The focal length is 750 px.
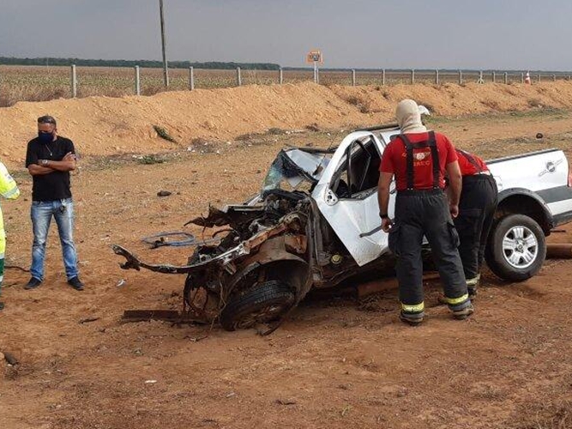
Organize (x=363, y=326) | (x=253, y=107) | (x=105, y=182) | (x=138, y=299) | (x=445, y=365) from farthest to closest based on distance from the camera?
(x=253, y=107) > (x=105, y=182) > (x=138, y=299) > (x=363, y=326) > (x=445, y=365)

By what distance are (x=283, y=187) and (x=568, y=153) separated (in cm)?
1240

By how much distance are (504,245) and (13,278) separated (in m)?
5.59

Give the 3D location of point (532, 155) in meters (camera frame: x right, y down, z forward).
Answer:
(2.64, -0.63, 7.95)

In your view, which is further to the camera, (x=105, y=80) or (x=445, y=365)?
(x=105, y=80)

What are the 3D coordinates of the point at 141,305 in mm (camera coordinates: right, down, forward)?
(-1502, 948, 7864)

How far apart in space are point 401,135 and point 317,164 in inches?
47.2

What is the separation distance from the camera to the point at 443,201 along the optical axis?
6264 mm

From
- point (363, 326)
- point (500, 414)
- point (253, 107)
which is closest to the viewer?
point (500, 414)

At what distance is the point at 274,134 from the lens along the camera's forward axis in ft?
87.4

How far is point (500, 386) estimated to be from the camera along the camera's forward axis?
16.2 ft

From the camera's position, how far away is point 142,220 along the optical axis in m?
11.9

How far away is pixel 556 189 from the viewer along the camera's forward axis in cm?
796

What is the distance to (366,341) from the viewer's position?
601cm

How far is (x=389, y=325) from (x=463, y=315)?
0.64 meters

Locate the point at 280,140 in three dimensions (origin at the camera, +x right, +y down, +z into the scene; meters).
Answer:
(-0.17, -2.45, 24.84)

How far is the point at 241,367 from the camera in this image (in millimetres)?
5753

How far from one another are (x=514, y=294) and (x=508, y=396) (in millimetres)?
2528

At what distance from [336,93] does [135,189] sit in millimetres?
20879

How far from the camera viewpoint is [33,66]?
69.6 meters

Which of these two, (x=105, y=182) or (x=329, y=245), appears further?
(x=105, y=182)

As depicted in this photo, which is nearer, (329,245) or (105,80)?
(329,245)

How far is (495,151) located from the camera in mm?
18832
